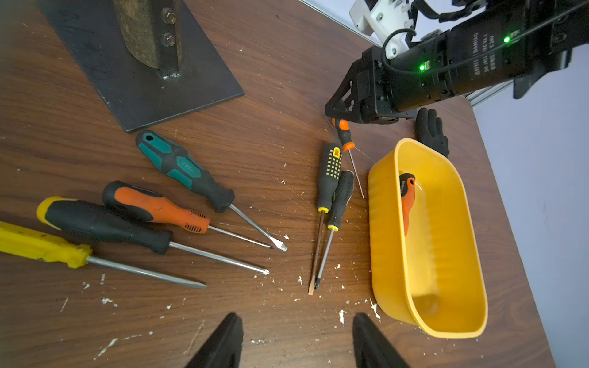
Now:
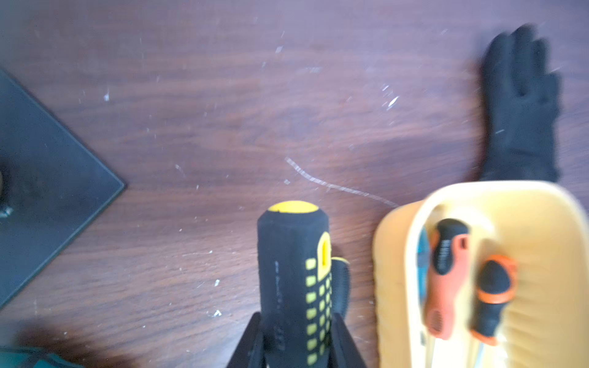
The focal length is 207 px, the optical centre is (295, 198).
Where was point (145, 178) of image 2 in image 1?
[253, 95]
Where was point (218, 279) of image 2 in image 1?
[286, 163]
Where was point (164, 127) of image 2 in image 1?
[267, 77]
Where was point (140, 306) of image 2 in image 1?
[239, 159]
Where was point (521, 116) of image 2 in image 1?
[433, 144]
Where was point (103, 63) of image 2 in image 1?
[242, 36]
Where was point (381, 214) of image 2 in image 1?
[371, 167]
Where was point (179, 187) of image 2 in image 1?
[270, 108]
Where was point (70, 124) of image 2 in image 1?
[221, 53]
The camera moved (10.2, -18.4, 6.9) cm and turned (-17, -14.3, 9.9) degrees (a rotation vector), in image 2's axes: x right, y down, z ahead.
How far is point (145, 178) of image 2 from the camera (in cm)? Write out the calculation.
Same point in image 1: (253, 95)
Lens distortion: small, but non-square pixels can throw off triangulation
Estimated depth ≈ 16.7 cm
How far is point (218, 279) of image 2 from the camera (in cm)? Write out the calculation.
Same point in image 1: (286, 163)
Lens distortion: small
Without the rotation = (286, 163) rotated by (17, 14.3, -9.9) degrees = (328, 91)
Shift in y = 91 − 279 = -188 px
Pixels from centre = 91 − 198 = -107 px
Depth = (focal length × move down − pixels from centre × move ahead) / shift = (207 × (-18.4) − (-107) × 6.9) / (-188) = (-3808.8 − (-738.3)) / (-188) = -3070.5 / (-188) = 16.3 cm
